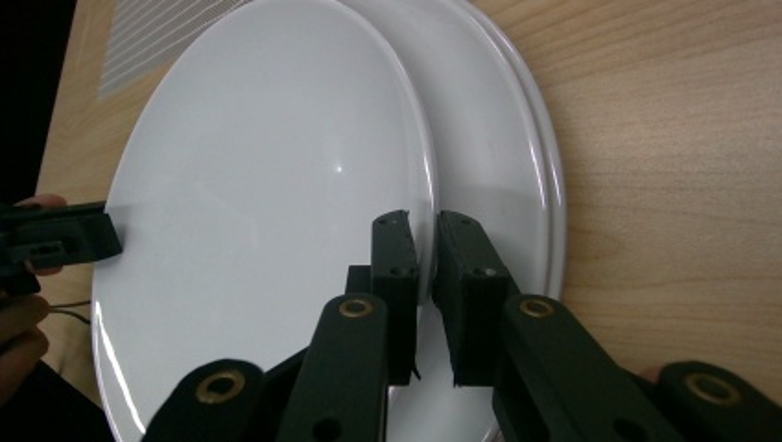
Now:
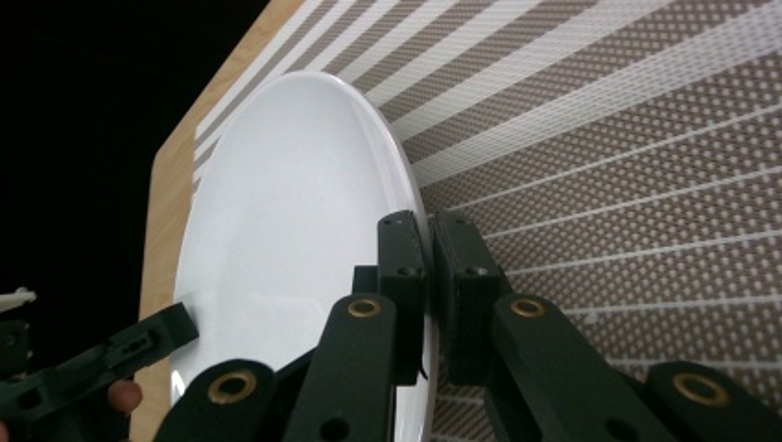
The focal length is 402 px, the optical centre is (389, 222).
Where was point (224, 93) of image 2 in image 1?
out of view
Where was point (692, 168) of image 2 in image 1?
out of view
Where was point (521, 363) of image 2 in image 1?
on the gripper
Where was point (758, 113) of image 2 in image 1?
out of view
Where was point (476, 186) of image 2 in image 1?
out of view
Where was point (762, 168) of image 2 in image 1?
out of view
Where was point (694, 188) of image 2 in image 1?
out of view
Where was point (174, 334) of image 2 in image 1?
moved
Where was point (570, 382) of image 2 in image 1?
on the gripper
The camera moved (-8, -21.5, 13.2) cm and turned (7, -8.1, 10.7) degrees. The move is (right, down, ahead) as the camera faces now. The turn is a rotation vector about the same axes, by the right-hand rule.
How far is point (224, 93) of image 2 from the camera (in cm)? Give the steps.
Match in image 1: out of view, so can't triangulate
Depth ≈ 34.7 cm
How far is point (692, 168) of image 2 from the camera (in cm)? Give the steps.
Match in image 1: out of view, so can't triangulate
Depth ≈ 9.2 cm
